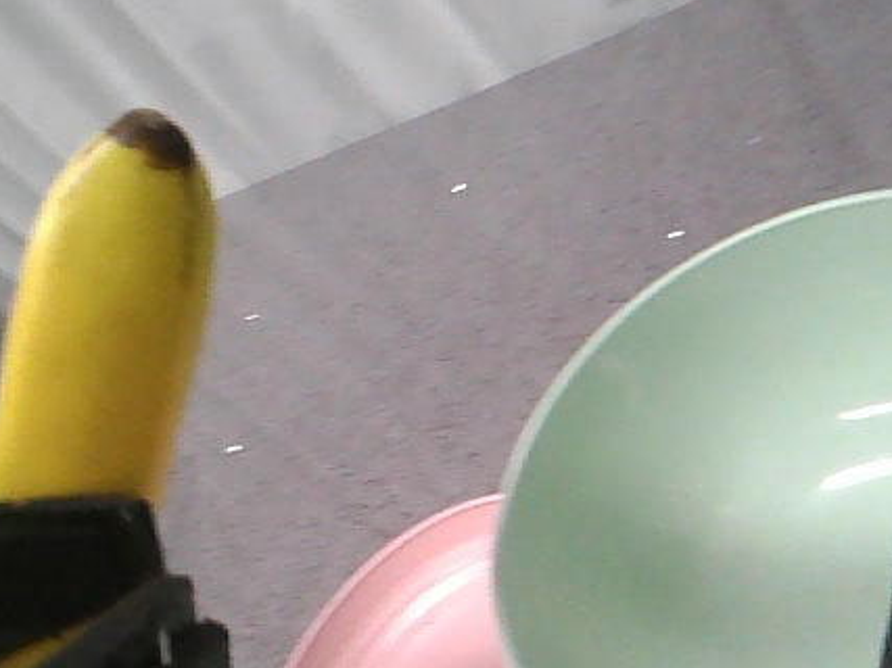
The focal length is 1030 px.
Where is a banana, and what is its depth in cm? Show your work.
Location: (105, 326)
Endpoints: (71, 495), (149, 110)
Size in pixels = sqrt((149 - 71)**2 + (495 - 110)**2) = 393 px
Real size ~ 7.0 cm
Distance from the camera = focal length * real size / size in pixels = 1030 * 7.0 / 393 = 18.3 cm
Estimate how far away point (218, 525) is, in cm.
63.2
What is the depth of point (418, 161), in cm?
83.1
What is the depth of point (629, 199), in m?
0.61
